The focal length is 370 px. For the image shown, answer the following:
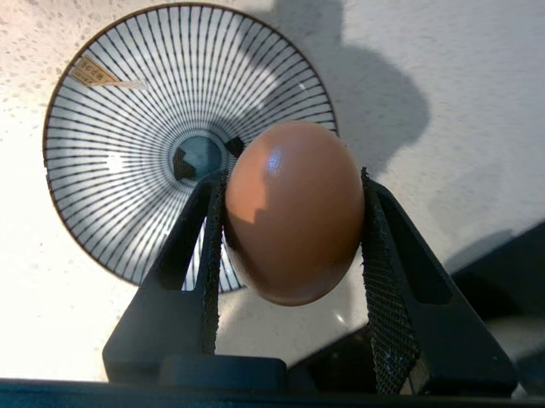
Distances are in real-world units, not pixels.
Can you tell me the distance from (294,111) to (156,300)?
203 mm

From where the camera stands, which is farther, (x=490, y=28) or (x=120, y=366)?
(x=490, y=28)

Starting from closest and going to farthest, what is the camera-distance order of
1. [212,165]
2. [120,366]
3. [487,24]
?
1. [120,366]
2. [212,165]
3. [487,24]

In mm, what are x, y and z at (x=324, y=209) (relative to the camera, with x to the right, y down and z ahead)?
(13, 1, 93)

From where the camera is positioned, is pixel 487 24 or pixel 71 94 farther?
pixel 487 24

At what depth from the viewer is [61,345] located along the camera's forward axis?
257 mm

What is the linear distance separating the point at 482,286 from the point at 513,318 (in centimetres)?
5.5

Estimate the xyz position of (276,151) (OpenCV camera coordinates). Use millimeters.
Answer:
(1, -14, 95)

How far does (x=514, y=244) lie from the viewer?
34.8cm

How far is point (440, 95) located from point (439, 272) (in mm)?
262

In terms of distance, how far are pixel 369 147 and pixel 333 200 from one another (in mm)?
210

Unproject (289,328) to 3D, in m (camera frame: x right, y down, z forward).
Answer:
(0.015, 0.105, 0.307)

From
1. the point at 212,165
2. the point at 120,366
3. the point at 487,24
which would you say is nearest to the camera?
the point at 120,366

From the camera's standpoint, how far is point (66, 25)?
0.710ft

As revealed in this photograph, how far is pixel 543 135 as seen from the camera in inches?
13.58

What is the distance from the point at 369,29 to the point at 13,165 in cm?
26.5

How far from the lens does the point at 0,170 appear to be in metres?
0.223

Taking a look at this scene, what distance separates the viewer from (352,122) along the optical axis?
0.283 m

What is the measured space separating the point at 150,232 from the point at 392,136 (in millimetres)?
201

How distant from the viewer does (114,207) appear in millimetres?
236

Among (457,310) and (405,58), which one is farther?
(405,58)

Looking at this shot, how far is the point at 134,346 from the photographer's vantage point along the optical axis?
66mm

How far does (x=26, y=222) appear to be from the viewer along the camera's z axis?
235mm
